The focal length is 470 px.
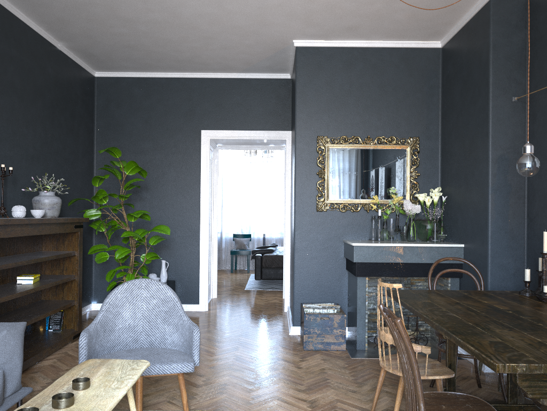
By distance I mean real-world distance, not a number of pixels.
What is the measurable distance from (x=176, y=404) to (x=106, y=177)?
260 cm

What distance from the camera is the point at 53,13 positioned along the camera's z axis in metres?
4.24

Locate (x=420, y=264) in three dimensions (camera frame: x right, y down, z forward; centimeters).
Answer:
(133, 46, 427)

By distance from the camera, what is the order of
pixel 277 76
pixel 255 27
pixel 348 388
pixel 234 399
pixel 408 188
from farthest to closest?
pixel 277 76 → pixel 408 188 → pixel 255 27 → pixel 348 388 → pixel 234 399

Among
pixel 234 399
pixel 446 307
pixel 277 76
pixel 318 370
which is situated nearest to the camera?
pixel 446 307

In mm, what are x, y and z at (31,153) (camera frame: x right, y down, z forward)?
(-2284, -557, 4466)

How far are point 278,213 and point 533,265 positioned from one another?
283 inches

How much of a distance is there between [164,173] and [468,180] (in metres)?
3.62

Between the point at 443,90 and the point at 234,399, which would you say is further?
the point at 443,90

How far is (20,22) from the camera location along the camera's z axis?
4.25 metres

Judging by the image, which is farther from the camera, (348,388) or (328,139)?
(328,139)

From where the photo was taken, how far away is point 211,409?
2.95 metres

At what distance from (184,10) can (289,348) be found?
3156 mm

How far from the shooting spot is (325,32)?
15.2 ft

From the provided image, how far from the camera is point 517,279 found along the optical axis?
3.75 meters

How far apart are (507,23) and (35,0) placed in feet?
12.7

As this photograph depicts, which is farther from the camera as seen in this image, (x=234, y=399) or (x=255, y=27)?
(x=255, y=27)

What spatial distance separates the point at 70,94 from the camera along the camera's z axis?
209 inches

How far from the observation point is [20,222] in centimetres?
341

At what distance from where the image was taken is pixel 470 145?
4114 mm

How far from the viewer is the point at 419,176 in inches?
191

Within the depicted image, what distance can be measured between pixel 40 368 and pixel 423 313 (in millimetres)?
2975

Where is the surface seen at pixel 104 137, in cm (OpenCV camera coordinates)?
(-215, -96, 601)
